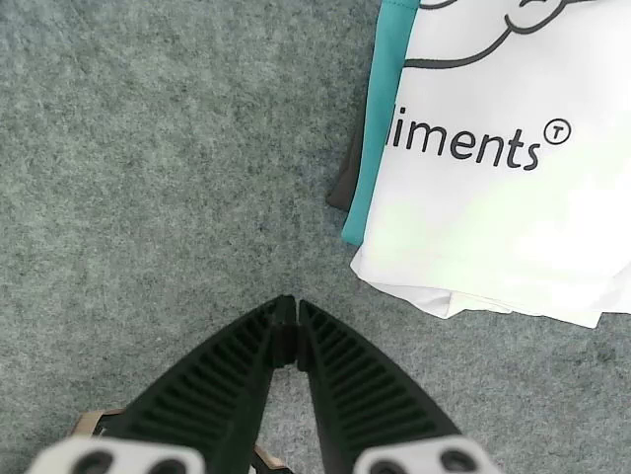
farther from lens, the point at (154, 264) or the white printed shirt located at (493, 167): the point at (154, 264)
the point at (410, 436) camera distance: 3.3 inches
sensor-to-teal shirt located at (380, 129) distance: 8.7 inches
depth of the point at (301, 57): 9.1 inches
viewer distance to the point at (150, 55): 8.8 inches
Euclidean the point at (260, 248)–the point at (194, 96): 3.4 inches
